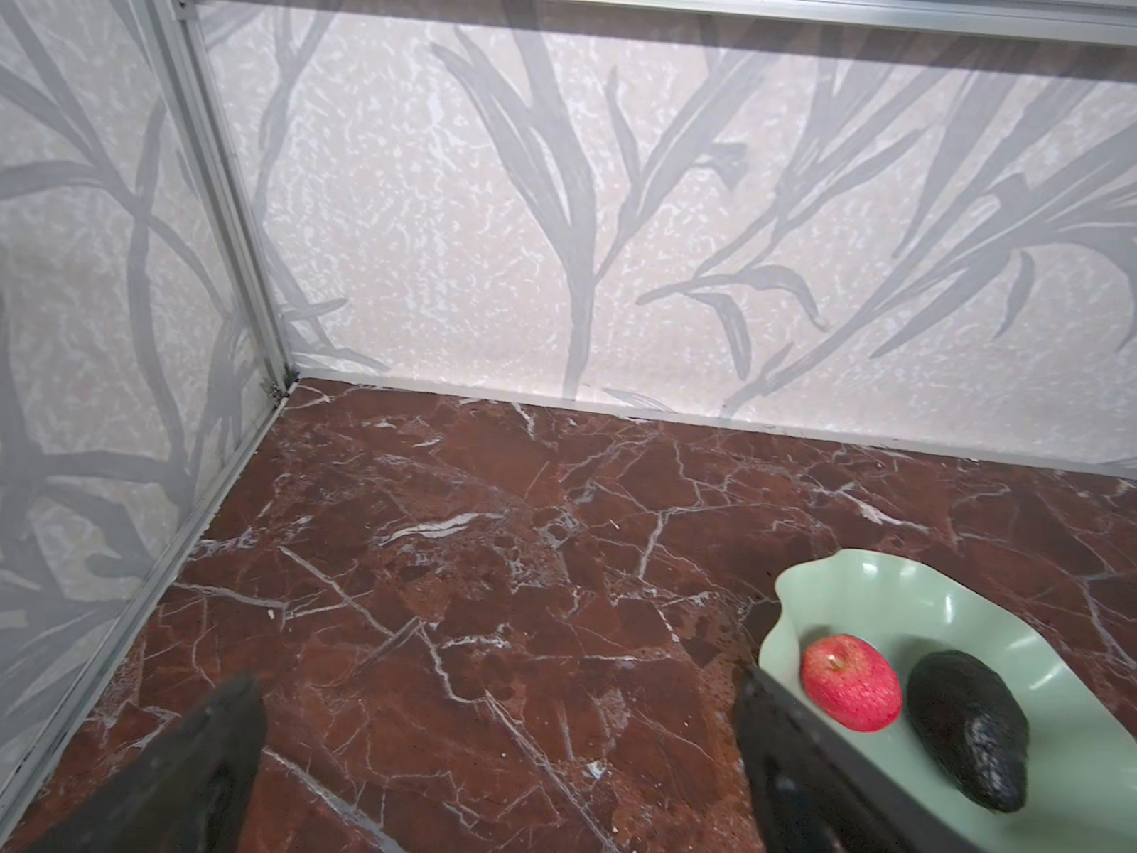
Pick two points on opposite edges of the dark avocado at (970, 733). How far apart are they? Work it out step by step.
Actual span ≈ 6.4 cm
Opposite edges: (934, 758), (1016, 703)
Apparent span = √((1016 − 934)² + (758 − 703)²) = 99 px
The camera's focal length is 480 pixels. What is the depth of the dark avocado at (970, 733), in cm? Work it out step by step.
Distance = focal length × actual span ÷ apparent span = 480 × 6.4 ÷ 99 = 31.0 cm
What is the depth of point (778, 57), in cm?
39.7
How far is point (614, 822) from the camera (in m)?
0.320
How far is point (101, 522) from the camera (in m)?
0.418
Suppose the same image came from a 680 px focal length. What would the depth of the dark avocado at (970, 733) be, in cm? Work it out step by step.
Distance = focal length × actual span ÷ apparent span = 680 × 6.4 ÷ 99 = 44.0 cm
